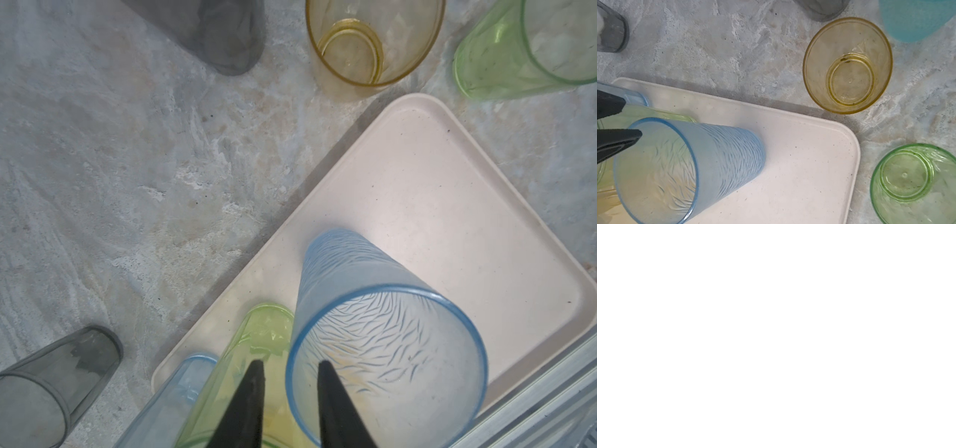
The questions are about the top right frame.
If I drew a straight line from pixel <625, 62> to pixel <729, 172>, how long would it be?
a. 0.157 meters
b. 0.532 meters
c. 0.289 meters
c. 0.289 meters
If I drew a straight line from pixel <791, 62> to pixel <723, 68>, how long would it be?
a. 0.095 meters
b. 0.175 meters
a. 0.095 meters
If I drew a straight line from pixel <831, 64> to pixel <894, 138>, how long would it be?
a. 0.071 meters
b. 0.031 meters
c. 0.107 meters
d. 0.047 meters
c. 0.107 meters
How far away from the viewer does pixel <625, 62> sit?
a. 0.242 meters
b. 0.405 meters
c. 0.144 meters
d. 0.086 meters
b. 0.405 meters
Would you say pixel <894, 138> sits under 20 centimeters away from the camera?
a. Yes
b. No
b. No
